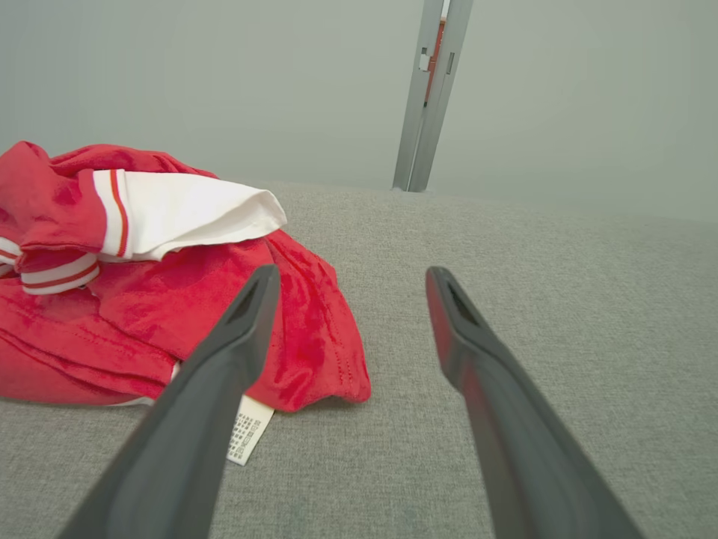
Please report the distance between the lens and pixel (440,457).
Somewhere near 0.192 m.
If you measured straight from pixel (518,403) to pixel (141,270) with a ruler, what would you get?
They're about 0.209 m apart.
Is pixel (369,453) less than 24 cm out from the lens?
Yes.
